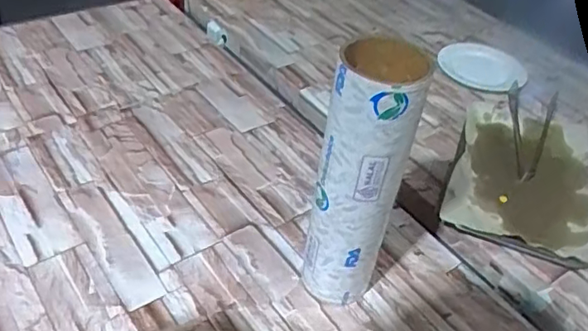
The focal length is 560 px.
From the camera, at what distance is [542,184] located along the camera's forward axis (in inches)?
33.73

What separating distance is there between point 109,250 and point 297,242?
0.785 feet

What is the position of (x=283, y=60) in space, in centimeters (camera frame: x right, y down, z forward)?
(-2.0, -20.6, 109.6)

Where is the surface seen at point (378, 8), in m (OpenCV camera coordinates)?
(0.198, -0.366, 1.302)

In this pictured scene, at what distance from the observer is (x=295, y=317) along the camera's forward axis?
650 millimetres

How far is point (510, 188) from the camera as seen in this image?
33.64 inches

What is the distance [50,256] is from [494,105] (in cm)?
75.1

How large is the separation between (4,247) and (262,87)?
0.502 meters

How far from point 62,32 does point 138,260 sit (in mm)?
569

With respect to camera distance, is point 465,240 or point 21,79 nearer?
point 465,240

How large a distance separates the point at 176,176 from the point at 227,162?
78mm

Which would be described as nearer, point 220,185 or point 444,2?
point 220,185

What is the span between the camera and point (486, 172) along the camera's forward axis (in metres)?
0.871

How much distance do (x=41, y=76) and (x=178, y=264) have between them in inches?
18.97

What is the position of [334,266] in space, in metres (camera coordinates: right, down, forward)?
(0.046, 0.113, 0.622)

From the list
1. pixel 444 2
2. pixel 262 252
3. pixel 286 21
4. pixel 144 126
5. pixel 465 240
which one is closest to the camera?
pixel 262 252

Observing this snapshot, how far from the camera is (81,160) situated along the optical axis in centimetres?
81.5

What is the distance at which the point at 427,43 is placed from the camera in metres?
1.185

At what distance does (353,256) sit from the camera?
608mm

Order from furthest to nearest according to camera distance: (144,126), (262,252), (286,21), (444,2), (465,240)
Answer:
1. (444,2)
2. (286,21)
3. (144,126)
4. (465,240)
5. (262,252)

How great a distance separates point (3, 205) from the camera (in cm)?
74.0

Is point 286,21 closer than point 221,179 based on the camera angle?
No

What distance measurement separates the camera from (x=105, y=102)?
924mm
